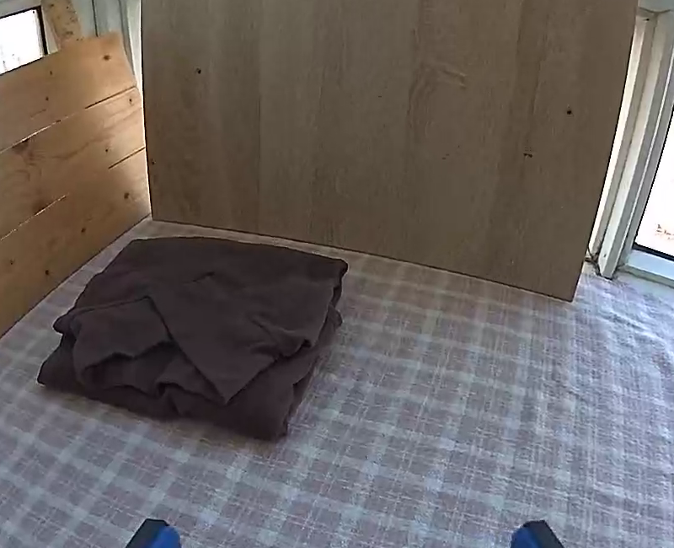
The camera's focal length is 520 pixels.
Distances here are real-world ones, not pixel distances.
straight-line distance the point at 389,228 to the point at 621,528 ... 41.1 cm
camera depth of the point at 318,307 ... 46.4 cm
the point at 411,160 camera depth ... 57.1 cm
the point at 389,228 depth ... 61.5 cm
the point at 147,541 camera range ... 9.6 cm
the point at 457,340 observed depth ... 50.0 cm
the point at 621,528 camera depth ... 32.0 cm
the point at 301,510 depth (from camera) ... 34.4 cm
